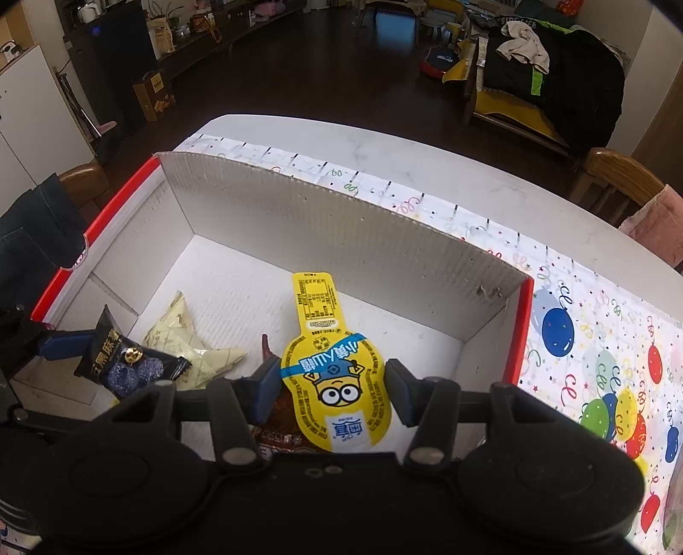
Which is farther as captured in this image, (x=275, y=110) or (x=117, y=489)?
(x=275, y=110)

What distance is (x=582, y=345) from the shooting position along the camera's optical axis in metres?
0.24

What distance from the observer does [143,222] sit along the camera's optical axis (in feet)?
0.73

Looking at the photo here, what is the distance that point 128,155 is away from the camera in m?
1.50

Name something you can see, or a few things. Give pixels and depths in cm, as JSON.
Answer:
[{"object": "bench", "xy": [427, 154], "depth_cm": 36.0}, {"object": "white box", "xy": [342, 239], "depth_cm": 21.0}, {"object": "balloon-print cloth", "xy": [597, 342], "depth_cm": 24.4}, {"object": "yellow minion pouch", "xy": [337, 384], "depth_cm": 14.0}]

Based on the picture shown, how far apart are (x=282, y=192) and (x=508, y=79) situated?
163.6 centimetres

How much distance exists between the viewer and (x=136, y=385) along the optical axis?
0.16 m

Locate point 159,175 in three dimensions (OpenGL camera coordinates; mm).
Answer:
(-142, 93, -217)

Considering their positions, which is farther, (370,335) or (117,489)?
(370,335)

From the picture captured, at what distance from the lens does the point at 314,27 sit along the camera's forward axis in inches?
98.79

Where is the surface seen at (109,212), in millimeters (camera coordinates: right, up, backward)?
(-164, 56, -183)

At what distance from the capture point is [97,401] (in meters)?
0.21

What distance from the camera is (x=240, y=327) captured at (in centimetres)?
25.4

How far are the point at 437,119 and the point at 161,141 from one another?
1.63 metres

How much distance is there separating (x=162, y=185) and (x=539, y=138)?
1.90 meters

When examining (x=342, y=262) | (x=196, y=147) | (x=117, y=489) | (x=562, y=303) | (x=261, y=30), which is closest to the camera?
(x=117, y=489)

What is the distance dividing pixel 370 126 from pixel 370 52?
1.27m

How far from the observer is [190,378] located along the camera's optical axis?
0.20 meters
